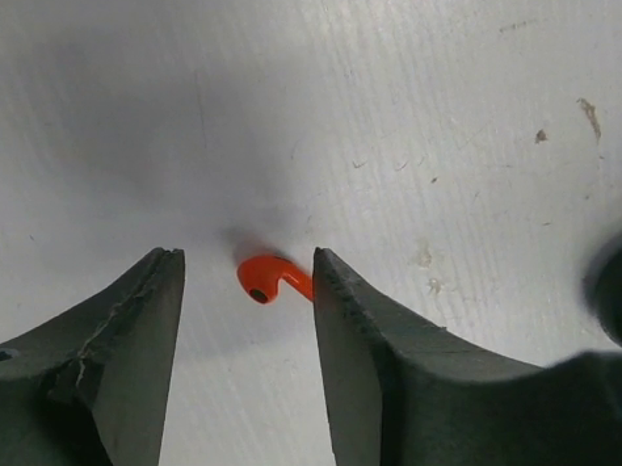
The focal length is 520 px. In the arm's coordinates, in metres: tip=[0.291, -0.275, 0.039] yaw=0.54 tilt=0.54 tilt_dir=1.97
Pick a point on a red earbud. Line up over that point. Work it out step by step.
Red earbud: at (260, 275)
Spot straight below the gripper: (240, 228)
Offset right in the picture ≈ 0.006 m
Offset up in the picture ≈ -0.015 m
Picture right, in the arm's axes = (cos(yaw), sin(yaw)) = (cos(0.54), sin(0.54)) = (0.858, 0.514)
Picture up, in the arm's axes = (-sin(yaw), cos(yaw)) = (-0.514, 0.858)
Move = offset right × picture right + offset up × picture up = 0.006 × (0.858, 0.514) + (-0.015) × (-0.514, 0.858) = (0.013, -0.010) m
New position = tip + move = (0.291, -0.275) + (0.013, -0.010) = (0.304, -0.285) m
Length of the move = √(0.013² + (-0.010)²) = 0.016 m
Lined up before moving (within 0.02 m)? 0.016 < 0.02, so yes
